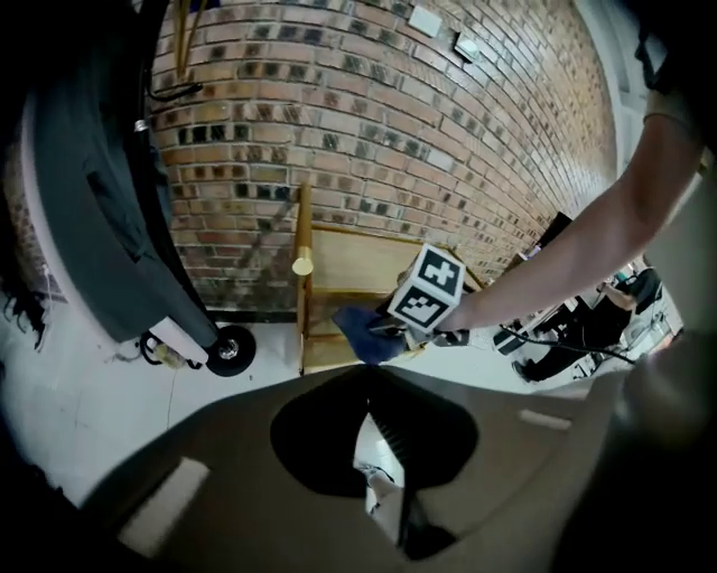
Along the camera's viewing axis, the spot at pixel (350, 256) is 0.475 m out.
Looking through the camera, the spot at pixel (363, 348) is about 0.302 m away.
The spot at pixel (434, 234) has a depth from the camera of 0.746 m.
